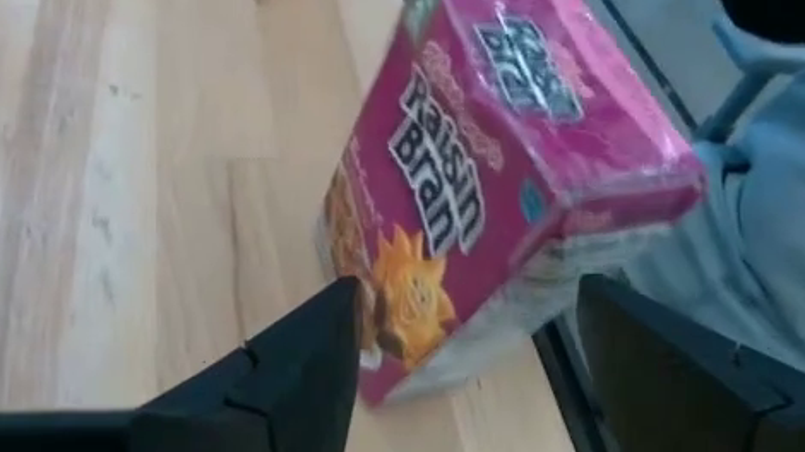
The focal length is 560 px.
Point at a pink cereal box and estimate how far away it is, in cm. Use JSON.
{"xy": [519, 168], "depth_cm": 10.2}
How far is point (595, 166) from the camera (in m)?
0.100
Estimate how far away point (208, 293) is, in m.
0.184
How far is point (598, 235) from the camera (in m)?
0.107
